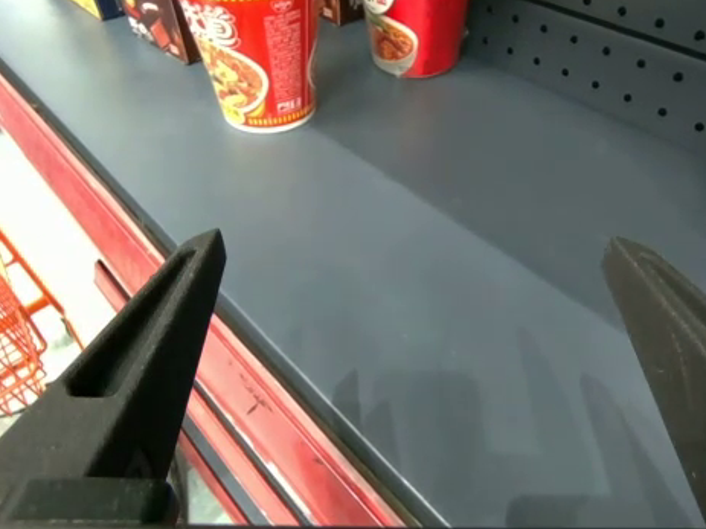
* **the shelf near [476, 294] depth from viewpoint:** 25 centimeters.
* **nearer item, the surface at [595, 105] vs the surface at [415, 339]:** The surface at [415, 339].
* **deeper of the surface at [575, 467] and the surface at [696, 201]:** The surface at [696, 201].
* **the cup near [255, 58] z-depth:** 32 centimeters.
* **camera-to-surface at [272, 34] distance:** 31 centimeters.
